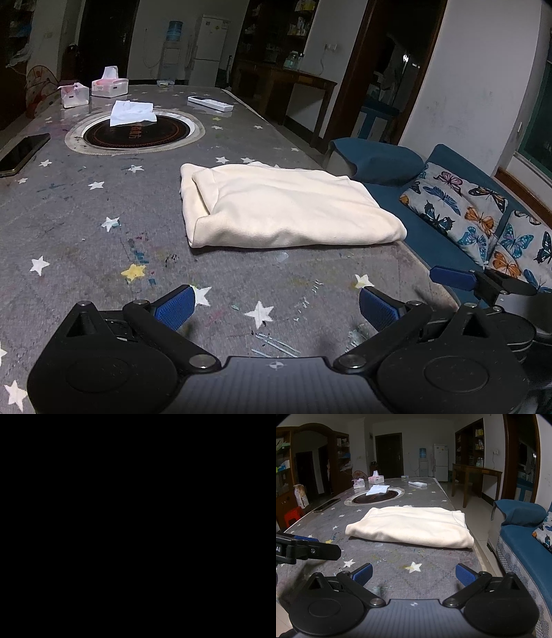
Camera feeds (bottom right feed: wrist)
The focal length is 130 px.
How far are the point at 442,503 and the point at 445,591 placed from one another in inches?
14.22

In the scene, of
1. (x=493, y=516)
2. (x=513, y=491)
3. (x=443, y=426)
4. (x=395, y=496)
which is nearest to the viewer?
(x=395, y=496)

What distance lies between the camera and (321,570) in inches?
7.54

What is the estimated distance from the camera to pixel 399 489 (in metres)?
0.680

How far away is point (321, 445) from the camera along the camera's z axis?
2.913 meters

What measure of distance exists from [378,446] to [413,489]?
4.766 meters

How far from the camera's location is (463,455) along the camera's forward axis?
3.605m

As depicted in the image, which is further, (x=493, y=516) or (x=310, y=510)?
(x=310, y=510)

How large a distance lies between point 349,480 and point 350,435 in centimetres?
170.1

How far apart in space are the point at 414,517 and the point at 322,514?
1.370ft

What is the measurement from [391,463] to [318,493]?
3.106 metres

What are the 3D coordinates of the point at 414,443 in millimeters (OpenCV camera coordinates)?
(37, -3377, 3983)

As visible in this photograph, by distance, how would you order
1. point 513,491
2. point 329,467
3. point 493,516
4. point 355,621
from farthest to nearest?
point 329,467, point 513,491, point 493,516, point 355,621

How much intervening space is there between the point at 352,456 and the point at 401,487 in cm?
411.7

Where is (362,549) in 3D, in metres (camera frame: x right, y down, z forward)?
(-0.104, 0.034, 0.247)

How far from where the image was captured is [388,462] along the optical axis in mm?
4372

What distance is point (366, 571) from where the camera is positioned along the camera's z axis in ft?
0.358

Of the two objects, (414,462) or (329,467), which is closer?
(329,467)

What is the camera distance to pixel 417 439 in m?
3.885

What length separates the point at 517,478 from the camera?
5.602 ft

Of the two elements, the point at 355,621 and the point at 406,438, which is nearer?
the point at 355,621

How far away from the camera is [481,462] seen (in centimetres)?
218.1

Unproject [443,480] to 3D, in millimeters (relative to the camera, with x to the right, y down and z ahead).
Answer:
(1082, -1963, 4338)
